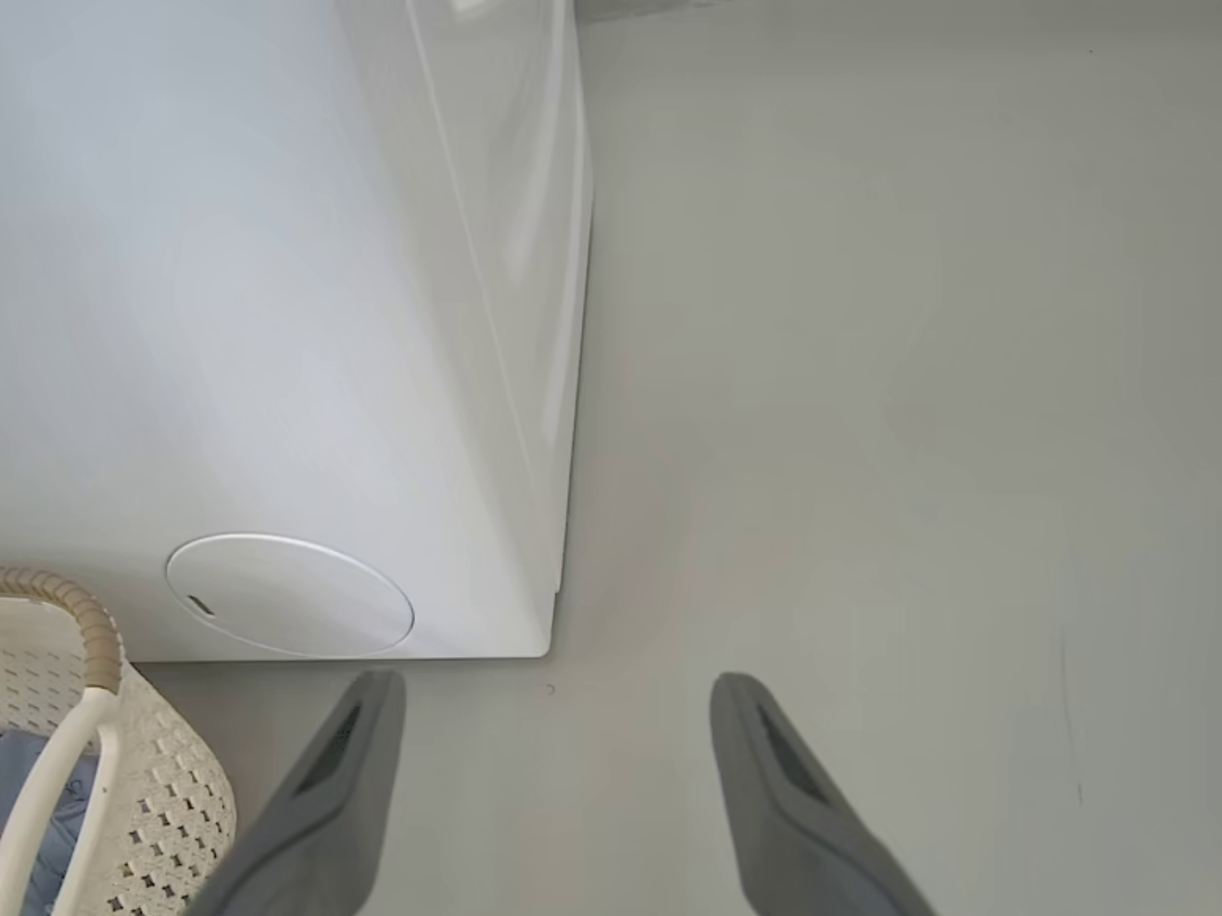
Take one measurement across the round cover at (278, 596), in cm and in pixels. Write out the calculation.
Physical span ≈ 10.6 cm
Edges: (165, 564), (408, 633)
Span in the image = √((408 - 165)² + (633 - 564)²) = 253 px
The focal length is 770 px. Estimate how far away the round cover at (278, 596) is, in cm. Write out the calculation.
Depth = focal length · physical span / span in the image = 770 · 10.6 / 253 = 32.3 cm
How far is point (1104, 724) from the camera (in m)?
0.343
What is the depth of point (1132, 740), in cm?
33.6
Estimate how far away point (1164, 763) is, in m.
0.326
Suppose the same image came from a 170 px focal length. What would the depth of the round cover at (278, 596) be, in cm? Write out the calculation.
Depth = focal length · physical span / span in the image = 170 · 10.6 / 253 = 7.1 cm
